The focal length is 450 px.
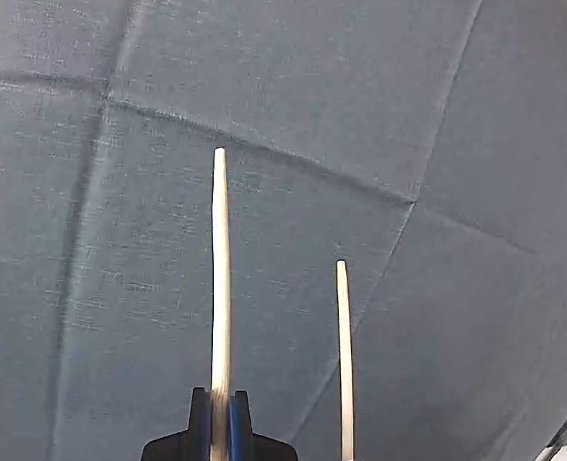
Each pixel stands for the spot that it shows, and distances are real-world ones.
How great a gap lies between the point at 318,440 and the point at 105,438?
0.190 m

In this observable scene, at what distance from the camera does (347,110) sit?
259 mm

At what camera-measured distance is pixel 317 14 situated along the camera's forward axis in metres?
0.232

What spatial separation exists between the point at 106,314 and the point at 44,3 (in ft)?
0.598

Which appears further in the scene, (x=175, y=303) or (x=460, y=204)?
(x=460, y=204)

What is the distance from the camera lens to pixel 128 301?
0.252m

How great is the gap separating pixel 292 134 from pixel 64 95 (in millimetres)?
126

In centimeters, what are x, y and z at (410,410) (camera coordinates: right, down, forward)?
(13.2, 17.3, 40.7)

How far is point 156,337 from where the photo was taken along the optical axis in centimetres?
26.7

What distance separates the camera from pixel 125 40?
0.199 meters

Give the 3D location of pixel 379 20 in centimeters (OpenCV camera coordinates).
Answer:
(6.2, -12.9, 24.8)

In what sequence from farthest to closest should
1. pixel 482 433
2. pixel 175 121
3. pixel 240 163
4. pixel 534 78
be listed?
pixel 482 433
pixel 534 78
pixel 240 163
pixel 175 121

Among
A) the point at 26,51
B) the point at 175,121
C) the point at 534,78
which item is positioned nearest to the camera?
the point at 26,51

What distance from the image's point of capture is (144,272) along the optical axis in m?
0.248

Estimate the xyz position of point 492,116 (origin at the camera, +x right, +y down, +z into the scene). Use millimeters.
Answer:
(161, -90, 308)

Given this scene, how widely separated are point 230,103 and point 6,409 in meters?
0.252

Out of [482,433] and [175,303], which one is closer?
[175,303]

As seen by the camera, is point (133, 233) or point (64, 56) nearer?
point (64, 56)

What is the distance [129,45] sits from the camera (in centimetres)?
20.0

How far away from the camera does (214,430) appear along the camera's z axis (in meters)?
0.108

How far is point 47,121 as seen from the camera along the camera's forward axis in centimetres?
19.7

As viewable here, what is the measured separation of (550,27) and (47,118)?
381mm

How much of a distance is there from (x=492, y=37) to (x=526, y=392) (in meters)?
0.447
